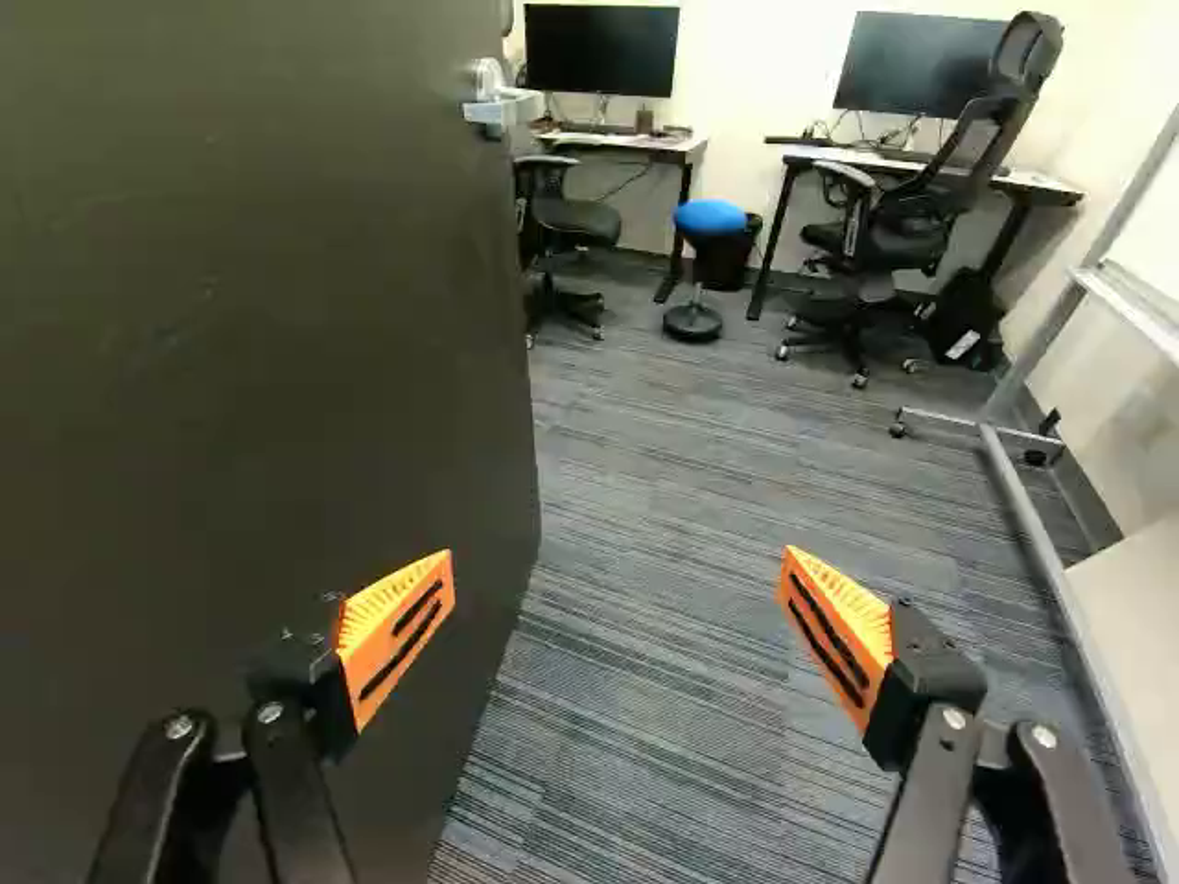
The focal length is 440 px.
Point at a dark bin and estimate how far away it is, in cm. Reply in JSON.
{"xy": [734, 258], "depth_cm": 264.7}
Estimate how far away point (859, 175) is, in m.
1.613
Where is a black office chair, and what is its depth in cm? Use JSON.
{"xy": [575, 221], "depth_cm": 187.7}
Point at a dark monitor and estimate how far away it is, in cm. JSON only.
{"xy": [599, 50], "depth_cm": 225.0}
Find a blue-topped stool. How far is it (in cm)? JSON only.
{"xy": [710, 218], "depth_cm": 187.5}
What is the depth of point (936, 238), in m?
1.750
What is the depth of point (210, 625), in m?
0.276
